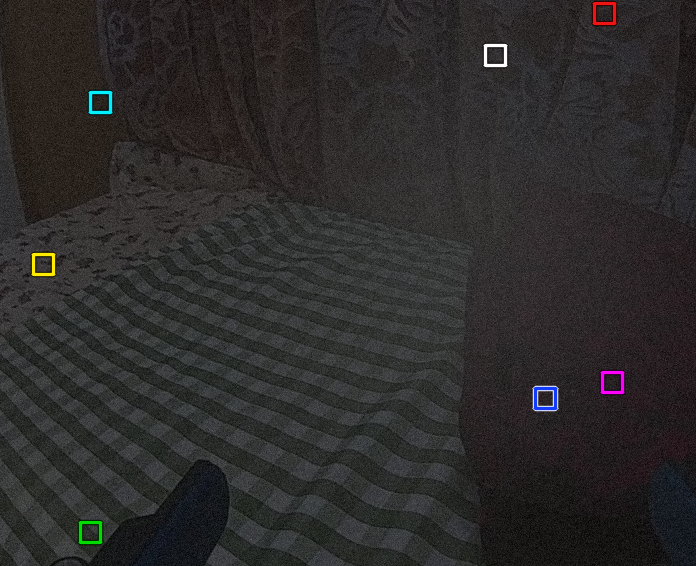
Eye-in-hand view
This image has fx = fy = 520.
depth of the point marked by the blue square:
20.4 centimeters
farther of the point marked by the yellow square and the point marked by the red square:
the point marked by the yellow square
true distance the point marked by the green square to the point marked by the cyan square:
118.8 centimeters
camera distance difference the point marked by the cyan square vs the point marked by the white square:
69.4 centimeters
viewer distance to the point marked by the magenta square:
22.6 centimeters
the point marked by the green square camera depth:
25.9 centimeters
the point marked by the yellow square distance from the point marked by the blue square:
67.6 centimeters
